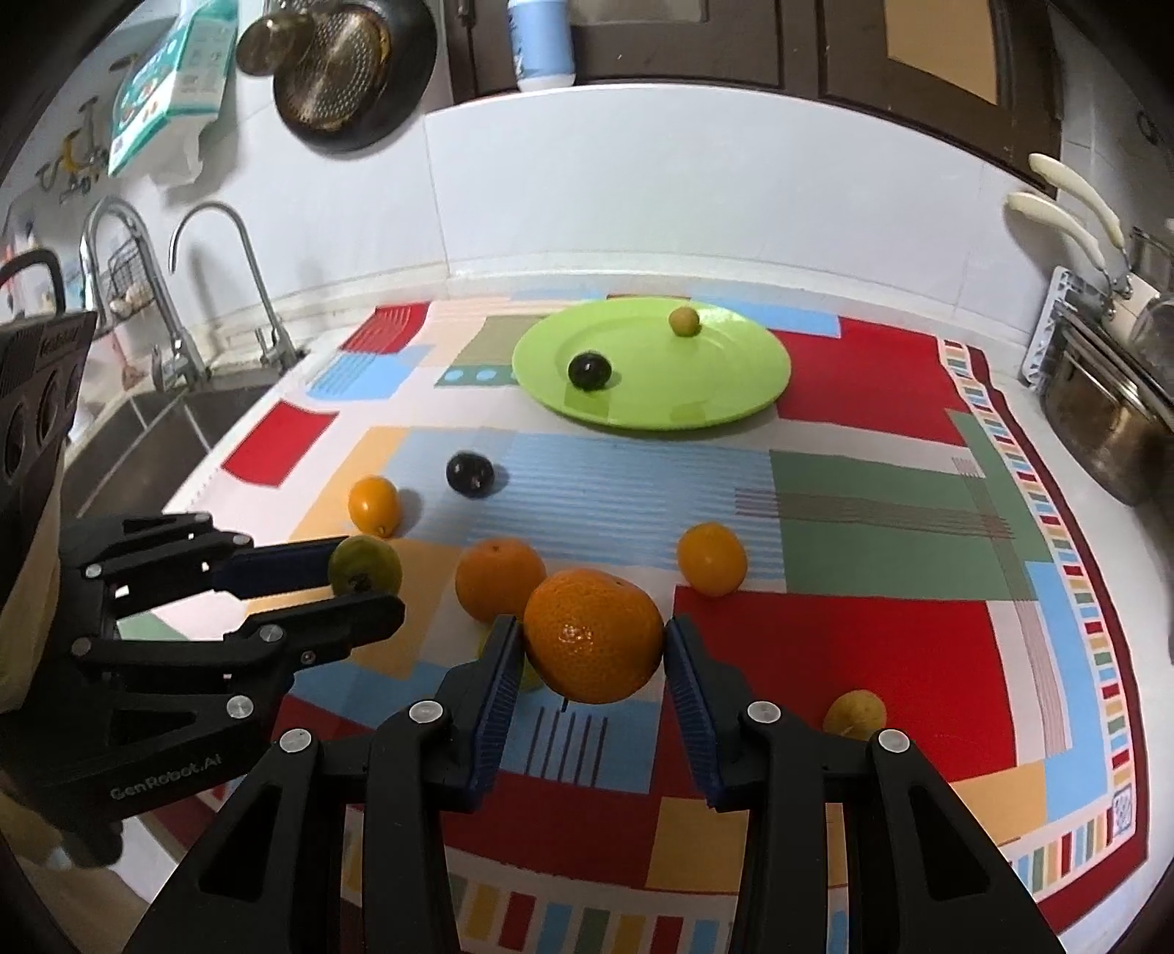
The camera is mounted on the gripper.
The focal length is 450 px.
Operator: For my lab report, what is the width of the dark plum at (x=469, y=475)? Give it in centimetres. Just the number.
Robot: 2.9
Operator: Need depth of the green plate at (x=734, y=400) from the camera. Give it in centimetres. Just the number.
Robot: 29.4
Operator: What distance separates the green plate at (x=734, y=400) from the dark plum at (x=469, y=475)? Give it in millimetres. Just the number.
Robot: 181
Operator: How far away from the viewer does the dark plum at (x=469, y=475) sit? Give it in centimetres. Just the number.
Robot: 24.7
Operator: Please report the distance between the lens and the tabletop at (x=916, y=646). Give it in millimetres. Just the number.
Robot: 173
